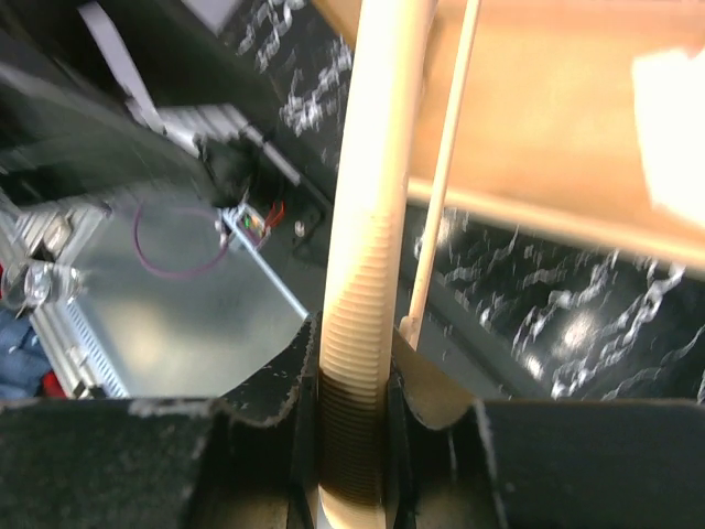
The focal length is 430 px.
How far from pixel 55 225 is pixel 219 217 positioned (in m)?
0.409

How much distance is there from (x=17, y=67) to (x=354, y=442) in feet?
0.511

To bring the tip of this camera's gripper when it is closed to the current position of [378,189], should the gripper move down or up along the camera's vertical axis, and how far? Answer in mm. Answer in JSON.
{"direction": "up", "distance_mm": 33}

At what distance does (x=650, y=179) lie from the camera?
1.381 ft

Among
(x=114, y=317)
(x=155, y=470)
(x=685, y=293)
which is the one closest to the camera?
(x=155, y=470)

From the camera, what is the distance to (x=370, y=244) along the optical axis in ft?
0.243

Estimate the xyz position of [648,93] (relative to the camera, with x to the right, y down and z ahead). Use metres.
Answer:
(0.290, -0.175, 0.424)

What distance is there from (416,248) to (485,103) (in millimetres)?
187

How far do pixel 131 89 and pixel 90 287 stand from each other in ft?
2.211

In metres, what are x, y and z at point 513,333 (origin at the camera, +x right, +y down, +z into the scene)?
(0.172, 0.070, 0.473)

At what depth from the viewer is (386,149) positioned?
7.2 cm

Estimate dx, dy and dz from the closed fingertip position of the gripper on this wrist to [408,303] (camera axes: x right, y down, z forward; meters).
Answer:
(0.064, 0.022, 0.377)

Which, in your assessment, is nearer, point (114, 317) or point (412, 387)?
point (412, 387)

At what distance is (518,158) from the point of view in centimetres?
48.0

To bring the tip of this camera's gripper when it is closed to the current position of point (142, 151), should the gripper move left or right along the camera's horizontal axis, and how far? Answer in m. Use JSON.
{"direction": "left", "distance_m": 0.075}

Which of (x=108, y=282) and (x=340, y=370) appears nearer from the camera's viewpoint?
(x=340, y=370)

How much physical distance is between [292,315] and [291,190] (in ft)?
0.574

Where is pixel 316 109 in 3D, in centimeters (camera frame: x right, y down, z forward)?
(-5.7, -22.5, 60.6)

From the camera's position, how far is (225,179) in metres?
0.495

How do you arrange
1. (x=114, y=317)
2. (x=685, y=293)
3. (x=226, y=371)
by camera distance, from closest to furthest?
(x=685, y=293) < (x=226, y=371) < (x=114, y=317)

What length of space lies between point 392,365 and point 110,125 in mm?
127

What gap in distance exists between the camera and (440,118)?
52.2 cm

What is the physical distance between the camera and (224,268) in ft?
2.133

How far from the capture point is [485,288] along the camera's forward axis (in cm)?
49.0

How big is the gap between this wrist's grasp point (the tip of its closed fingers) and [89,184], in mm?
118

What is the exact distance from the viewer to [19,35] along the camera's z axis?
0.559ft

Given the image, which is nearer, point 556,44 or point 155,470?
point 155,470
